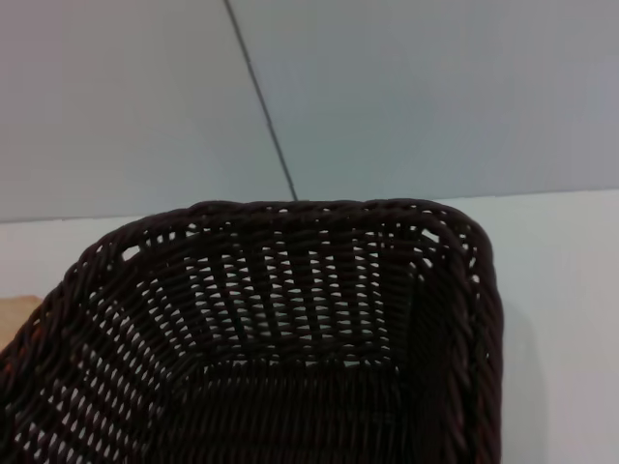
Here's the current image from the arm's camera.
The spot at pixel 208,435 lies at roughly 376mm from the camera.
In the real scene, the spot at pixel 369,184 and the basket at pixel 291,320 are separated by 128mm, point to point.
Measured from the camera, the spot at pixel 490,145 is 410mm away.
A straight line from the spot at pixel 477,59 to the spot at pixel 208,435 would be 293mm long.
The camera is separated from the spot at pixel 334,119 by 420mm.
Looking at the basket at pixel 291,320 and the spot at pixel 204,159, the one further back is the spot at pixel 204,159.
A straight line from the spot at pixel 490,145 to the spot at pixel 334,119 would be 111mm long.
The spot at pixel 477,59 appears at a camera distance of 369mm.
